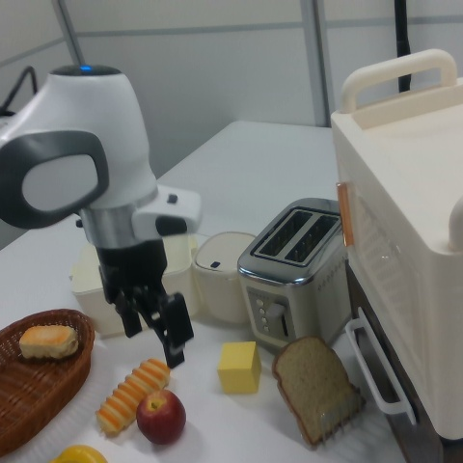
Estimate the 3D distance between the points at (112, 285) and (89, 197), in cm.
13.4
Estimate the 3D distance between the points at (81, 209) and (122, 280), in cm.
9.0
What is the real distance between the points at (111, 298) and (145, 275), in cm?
12.2
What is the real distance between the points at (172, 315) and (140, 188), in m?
0.14
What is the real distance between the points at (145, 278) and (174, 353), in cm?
10.0
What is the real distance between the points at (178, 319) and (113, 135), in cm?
21.5
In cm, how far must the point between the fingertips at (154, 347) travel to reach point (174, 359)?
5.5
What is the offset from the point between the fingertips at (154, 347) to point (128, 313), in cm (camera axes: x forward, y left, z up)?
1.3, 3.4, 4.1
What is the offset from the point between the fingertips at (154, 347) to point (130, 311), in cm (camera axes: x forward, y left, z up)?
1.4, 3.2, 4.4
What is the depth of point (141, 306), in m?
0.66
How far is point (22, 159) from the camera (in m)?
0.50
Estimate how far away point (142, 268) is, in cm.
63.3
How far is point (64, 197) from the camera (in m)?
0.53
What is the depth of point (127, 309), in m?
0.74
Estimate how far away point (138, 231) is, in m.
0.60
